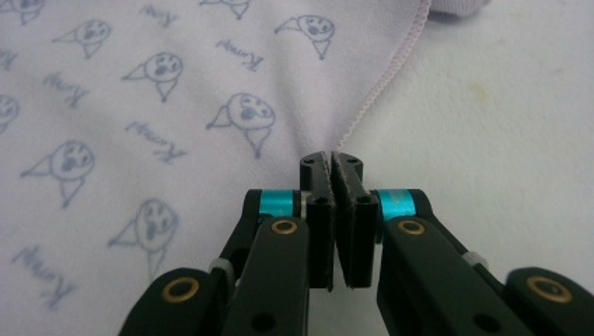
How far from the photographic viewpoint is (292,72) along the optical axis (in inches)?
5.62

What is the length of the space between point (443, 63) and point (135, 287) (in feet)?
0.512

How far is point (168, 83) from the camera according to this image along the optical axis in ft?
0.476

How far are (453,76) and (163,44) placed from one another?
143 millimetres

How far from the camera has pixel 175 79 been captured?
0.146 meters

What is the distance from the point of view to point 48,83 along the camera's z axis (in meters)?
0.151

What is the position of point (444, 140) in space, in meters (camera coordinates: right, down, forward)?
(0.059, -0.011, 0.122)

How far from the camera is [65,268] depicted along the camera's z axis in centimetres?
10.9

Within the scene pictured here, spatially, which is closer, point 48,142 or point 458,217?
point 458,217

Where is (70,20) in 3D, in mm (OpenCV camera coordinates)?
(-128, -84, 171)

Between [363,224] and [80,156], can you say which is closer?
[363,224]

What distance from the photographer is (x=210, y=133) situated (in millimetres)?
131

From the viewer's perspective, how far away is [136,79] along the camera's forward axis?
0.148 meters

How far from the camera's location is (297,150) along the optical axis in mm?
121

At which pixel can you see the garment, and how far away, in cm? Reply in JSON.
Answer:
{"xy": [345, 88], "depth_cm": 13.6}

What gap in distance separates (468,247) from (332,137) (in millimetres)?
60

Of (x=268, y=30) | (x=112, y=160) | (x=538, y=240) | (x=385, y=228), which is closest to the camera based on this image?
(x=385, y=228)

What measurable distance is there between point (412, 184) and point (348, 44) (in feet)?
0.253
